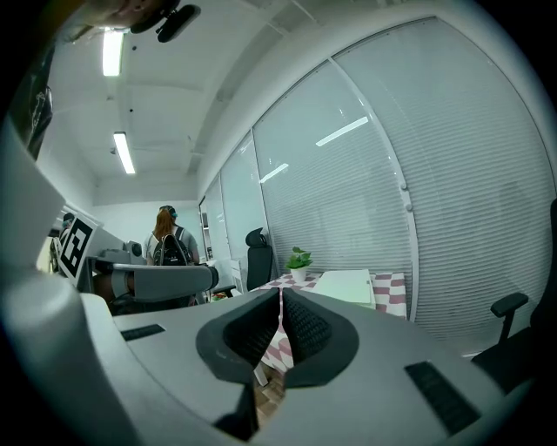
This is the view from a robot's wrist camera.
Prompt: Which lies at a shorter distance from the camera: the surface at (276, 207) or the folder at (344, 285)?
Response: the folder at (344, 285)

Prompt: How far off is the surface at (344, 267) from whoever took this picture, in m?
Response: around 0.790 metres

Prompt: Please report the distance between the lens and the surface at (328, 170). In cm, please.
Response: around 82.4 centimetres

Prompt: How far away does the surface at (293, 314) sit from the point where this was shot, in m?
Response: around 0.085 metres

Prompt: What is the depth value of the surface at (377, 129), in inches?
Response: around 22.1 inches

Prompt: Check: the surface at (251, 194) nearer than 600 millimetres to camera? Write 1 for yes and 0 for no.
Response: 0

